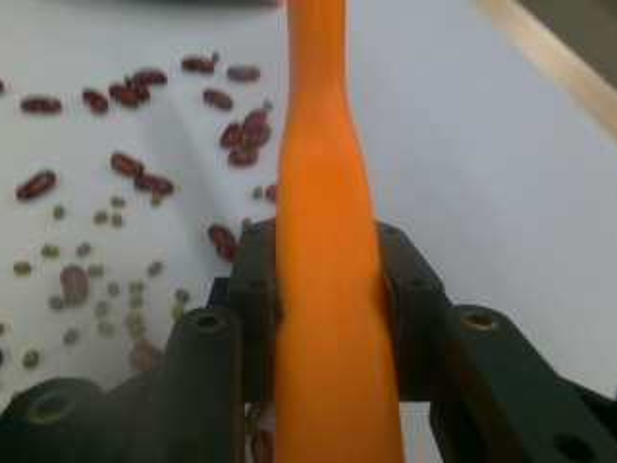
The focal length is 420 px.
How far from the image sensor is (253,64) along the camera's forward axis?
9.11 inches

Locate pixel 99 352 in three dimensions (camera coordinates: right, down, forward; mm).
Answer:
(-69, 40, 133)

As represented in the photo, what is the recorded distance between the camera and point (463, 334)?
0.068 m

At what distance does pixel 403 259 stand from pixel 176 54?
18.8cm

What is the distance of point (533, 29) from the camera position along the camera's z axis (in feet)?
1.234

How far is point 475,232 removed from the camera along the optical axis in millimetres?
205

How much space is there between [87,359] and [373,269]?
102mm

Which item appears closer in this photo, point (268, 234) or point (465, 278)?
point (268, 234)

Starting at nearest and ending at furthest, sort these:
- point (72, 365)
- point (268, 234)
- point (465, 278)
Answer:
point (268, 234) < point (72, 365) < point (465, 278)

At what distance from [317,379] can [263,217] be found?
11.3 centimetres

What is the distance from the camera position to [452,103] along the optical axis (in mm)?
258

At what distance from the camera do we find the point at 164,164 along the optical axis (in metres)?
0.180

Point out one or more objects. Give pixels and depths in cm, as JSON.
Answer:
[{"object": "brush handle", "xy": [328, 240], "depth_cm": 8.4}]

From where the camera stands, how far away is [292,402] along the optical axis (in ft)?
0.235

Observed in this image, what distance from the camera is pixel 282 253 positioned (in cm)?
8.8

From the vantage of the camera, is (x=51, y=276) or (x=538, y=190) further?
(x=538, y=190)

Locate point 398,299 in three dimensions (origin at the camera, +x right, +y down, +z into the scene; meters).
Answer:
(0.016, 0.013, 0.078)
